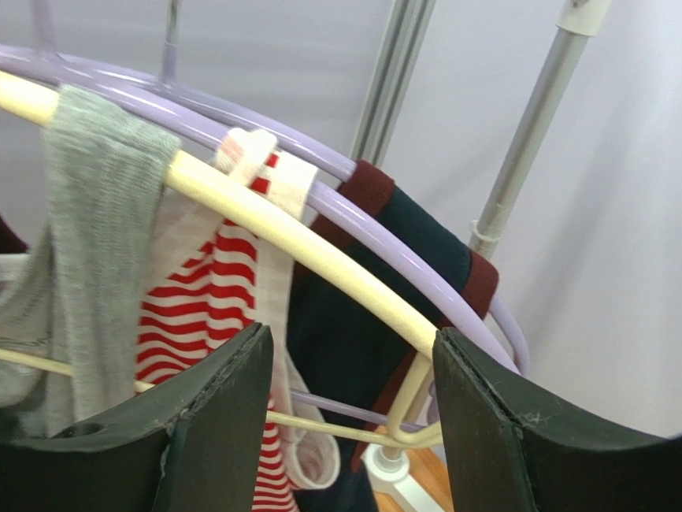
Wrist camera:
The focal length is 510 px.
**If the robot shifts sideways to the camera's left, does it go toward or away from the grey garment @ (18, 406)?
A. toward B. away from**
A

**Which way must the camera pan, left or right, for the grey garment @ (18, 406) to arrive at the middle of the frame?
A. left B. right**
A

